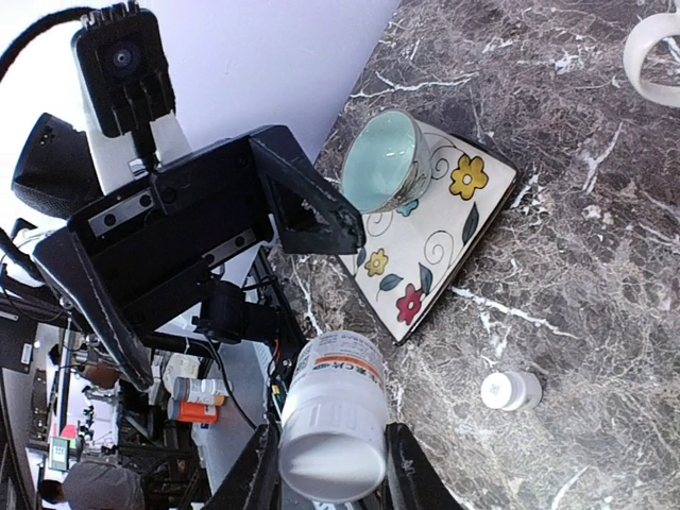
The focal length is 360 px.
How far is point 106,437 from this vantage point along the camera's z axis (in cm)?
267.1

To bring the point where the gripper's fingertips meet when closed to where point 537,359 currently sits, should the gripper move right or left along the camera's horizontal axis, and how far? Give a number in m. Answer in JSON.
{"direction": "right", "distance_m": 0.162}

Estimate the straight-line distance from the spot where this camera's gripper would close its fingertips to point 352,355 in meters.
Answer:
0.030

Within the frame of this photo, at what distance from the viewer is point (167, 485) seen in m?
2.551

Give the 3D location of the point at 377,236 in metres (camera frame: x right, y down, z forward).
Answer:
(0.058, -0.024, 0.438)

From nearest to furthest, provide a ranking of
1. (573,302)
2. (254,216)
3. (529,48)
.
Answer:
(254,216) < (573,302) < (529,48)

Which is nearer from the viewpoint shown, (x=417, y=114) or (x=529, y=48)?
(x=529, y=48)

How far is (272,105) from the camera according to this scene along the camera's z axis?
61.6cm

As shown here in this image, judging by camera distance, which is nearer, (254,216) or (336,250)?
(336,250)

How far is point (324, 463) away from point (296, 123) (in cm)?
63.8

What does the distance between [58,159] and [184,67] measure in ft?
1.515

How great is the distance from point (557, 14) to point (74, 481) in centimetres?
301.6

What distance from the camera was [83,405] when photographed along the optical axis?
2792 millimetres

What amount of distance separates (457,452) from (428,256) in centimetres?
19.2

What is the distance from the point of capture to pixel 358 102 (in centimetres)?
58.1

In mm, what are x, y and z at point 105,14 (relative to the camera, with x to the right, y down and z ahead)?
(-84, -91, 98)

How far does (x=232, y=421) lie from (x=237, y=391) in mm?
64

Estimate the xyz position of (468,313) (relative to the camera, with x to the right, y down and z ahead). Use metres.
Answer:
(0.126, 0.053, 0.314)

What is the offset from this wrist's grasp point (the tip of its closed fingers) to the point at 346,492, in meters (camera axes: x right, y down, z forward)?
(0.004, 0.011, -0.011)

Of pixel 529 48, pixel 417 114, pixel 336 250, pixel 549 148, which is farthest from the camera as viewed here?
pixel 417 114

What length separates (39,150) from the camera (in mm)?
162

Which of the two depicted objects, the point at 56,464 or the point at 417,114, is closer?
the point at 417,114

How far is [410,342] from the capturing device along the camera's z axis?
0.364 m

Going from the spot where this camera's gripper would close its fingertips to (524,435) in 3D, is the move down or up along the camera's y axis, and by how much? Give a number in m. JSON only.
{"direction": "down", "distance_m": 0.088}

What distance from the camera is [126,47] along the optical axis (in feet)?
0.362

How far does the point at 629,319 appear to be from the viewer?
192 millimetres

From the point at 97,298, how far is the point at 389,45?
1.996 ft
